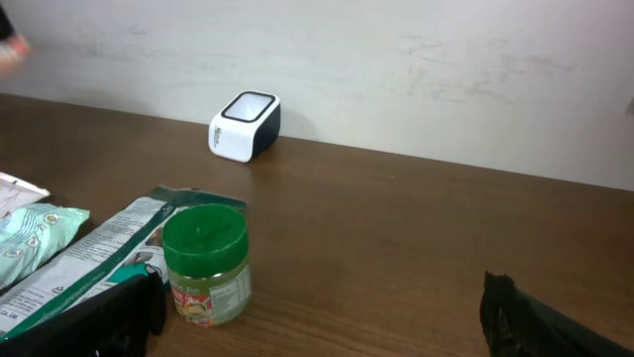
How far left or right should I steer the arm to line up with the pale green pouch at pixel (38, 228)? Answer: Left 27 cm
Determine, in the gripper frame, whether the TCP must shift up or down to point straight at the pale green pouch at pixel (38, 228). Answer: Down
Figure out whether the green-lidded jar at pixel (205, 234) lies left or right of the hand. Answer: Left
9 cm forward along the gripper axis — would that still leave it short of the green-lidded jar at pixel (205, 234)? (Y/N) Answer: Y
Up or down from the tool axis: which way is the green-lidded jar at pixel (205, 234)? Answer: Down
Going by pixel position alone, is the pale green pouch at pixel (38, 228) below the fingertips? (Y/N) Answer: N
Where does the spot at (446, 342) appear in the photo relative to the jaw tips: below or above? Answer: Below
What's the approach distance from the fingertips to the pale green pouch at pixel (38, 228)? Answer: 19 cm
